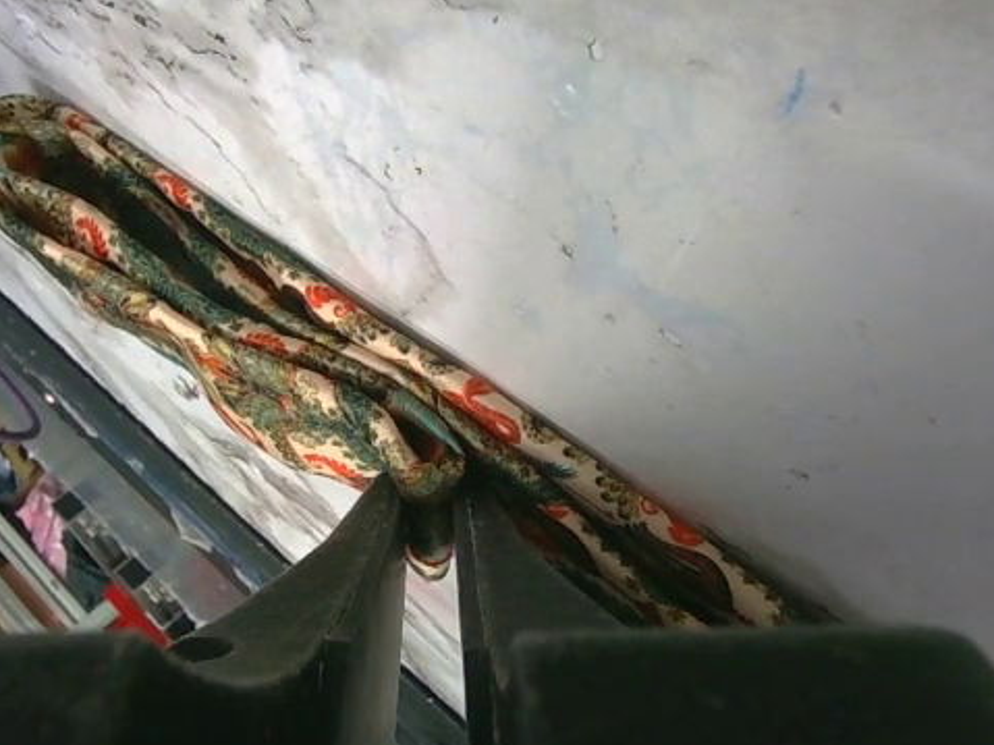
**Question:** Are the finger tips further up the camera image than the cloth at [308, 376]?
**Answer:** no

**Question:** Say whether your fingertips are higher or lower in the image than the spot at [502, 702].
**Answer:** higher

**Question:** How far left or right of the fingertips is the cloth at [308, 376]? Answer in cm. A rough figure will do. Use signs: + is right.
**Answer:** -2

